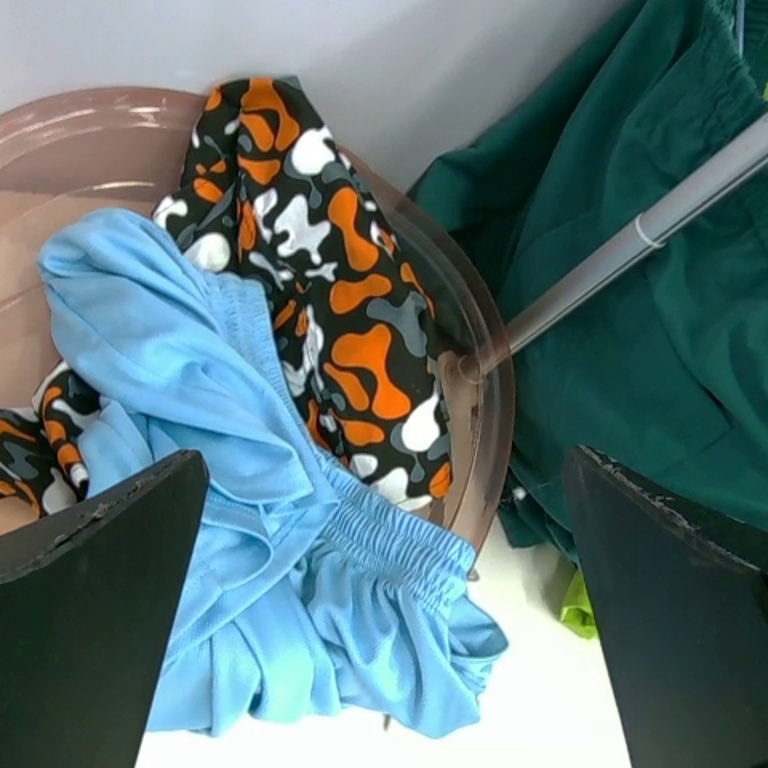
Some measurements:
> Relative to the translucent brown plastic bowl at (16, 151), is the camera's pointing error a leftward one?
no
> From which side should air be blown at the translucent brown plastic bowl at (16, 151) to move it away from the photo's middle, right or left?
right
